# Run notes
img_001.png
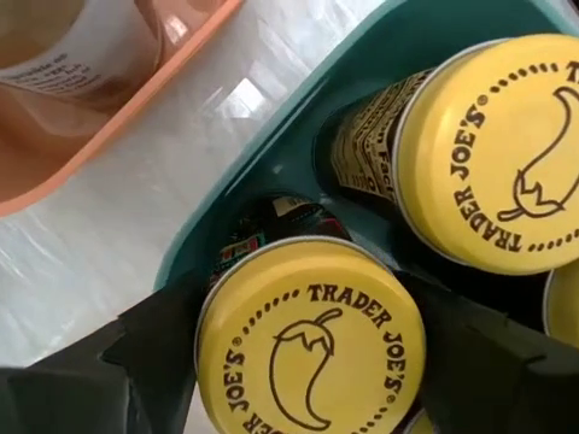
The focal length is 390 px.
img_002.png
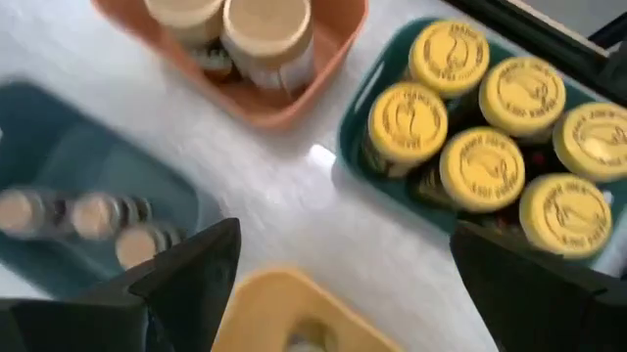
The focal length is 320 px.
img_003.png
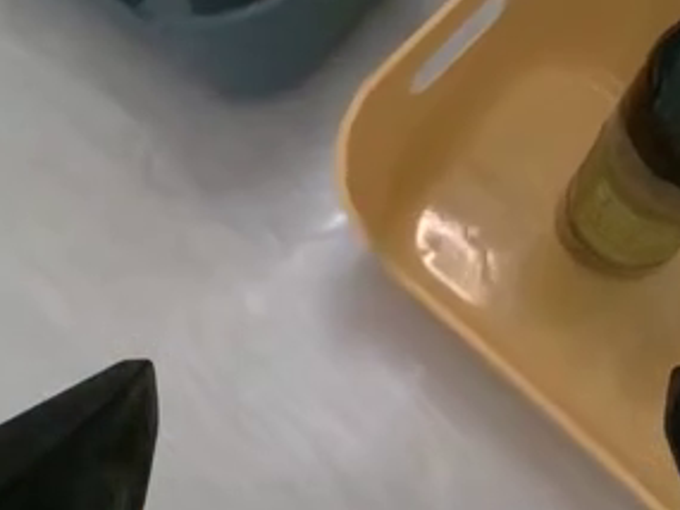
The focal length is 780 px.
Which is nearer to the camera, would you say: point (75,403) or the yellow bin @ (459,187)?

point (75,403)

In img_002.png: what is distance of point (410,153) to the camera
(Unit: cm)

20.0

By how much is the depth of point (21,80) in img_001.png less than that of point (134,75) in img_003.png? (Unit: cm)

22.2

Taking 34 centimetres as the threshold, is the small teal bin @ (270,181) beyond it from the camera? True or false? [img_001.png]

false

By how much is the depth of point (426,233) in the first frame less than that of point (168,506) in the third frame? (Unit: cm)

17.8

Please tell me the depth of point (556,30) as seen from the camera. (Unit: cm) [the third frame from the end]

11.5

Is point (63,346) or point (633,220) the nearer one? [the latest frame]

point (633,220)

